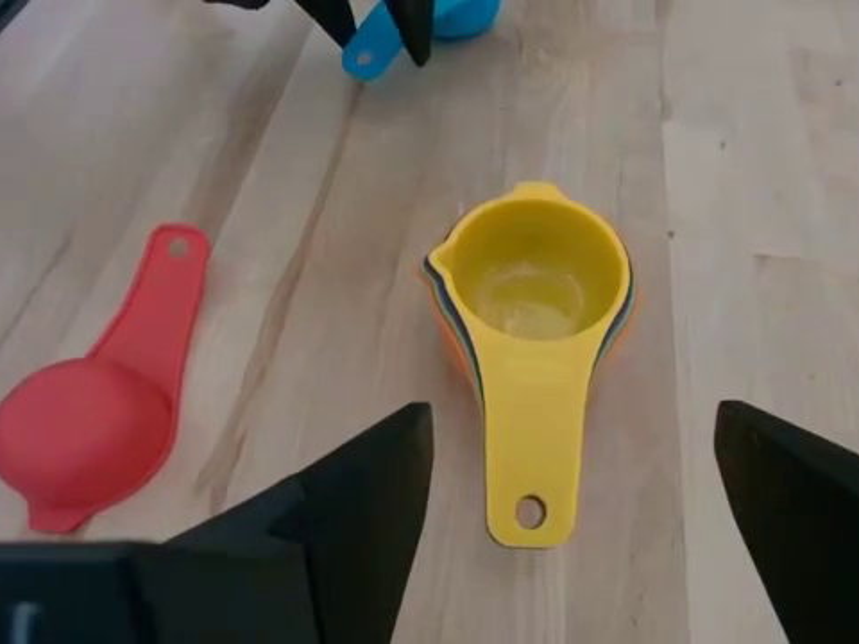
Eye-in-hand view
- the smooth yellow cup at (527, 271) lateral displacement from the gripper axis: left 0.006 m
